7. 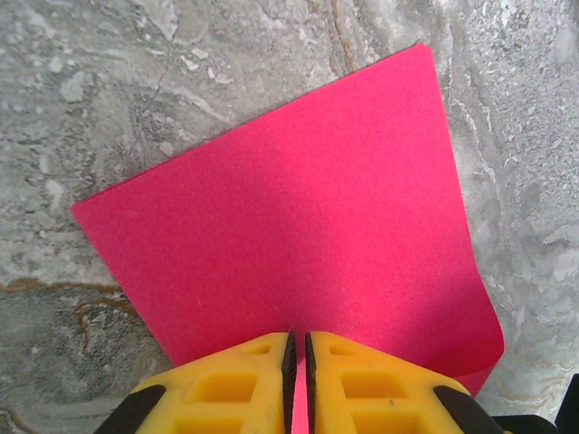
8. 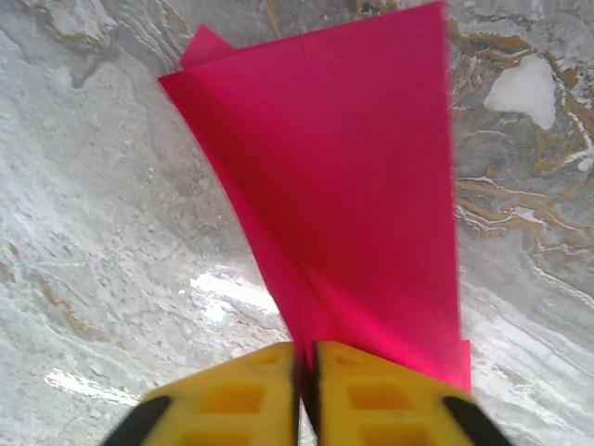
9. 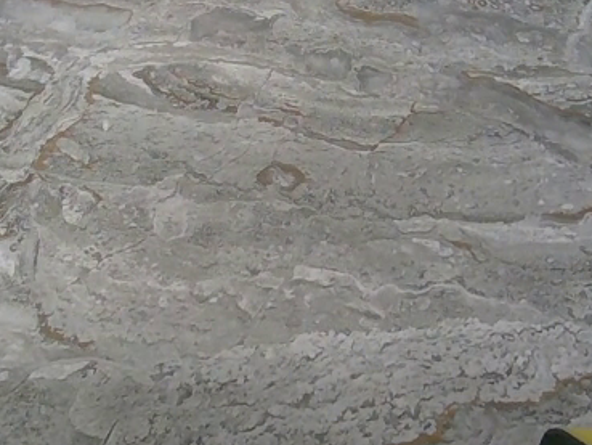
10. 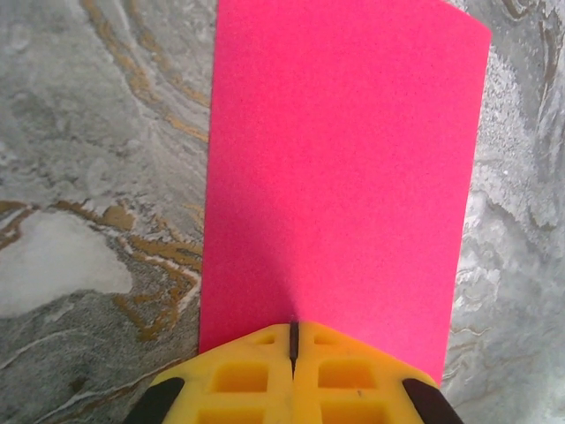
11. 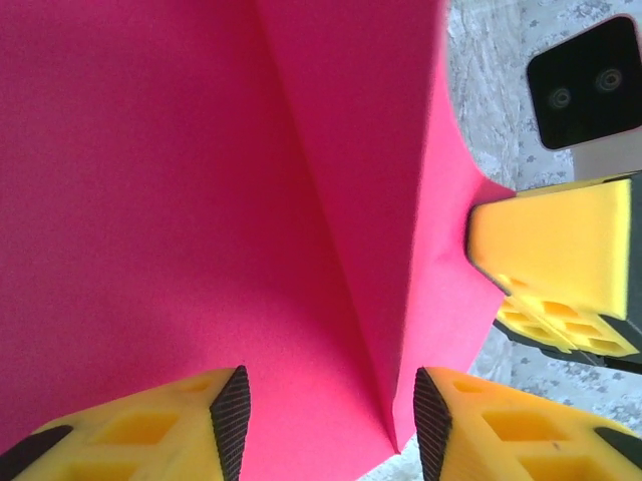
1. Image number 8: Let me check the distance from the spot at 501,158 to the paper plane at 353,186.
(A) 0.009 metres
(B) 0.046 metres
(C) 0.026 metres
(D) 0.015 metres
B
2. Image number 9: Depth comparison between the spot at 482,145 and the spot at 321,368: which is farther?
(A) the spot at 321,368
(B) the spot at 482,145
B
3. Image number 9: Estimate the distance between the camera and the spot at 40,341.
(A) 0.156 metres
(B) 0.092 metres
A
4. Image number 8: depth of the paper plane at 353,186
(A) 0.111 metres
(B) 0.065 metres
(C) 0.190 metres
A
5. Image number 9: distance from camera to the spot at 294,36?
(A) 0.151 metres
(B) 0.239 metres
B
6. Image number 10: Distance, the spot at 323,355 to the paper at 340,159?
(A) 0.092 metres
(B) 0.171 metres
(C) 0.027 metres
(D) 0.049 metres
D
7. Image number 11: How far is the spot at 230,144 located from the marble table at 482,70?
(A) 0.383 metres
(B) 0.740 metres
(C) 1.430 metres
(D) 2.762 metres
A
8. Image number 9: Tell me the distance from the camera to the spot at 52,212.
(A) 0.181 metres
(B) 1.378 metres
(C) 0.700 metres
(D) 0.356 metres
A
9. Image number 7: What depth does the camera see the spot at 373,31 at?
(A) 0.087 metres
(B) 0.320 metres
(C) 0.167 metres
A
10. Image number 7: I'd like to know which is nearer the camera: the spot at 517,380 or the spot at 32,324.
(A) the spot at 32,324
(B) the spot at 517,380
A
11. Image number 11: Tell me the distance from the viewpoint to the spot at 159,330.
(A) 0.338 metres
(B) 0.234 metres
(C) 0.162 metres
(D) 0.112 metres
D
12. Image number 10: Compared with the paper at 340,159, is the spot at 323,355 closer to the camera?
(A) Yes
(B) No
A
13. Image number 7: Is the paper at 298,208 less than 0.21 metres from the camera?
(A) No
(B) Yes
B
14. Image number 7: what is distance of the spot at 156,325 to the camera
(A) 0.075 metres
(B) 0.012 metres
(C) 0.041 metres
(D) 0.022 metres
A
